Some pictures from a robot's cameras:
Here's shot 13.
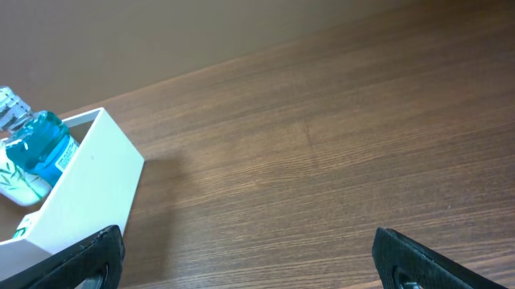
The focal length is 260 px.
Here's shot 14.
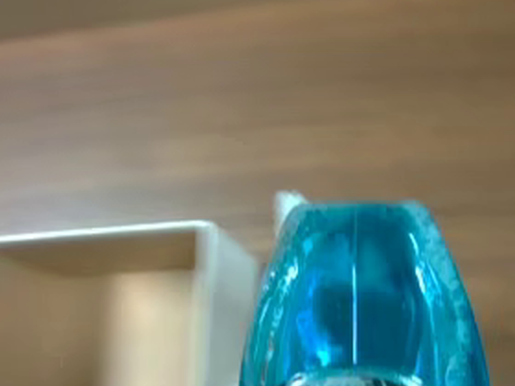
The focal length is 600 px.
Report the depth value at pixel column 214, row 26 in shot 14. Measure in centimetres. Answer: 62.4 centimetres
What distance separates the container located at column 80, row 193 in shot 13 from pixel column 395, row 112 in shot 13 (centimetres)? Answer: 37.5 centimetres
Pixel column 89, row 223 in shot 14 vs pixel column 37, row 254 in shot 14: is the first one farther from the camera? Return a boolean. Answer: True
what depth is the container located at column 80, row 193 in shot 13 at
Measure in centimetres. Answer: 25.8 centimetres
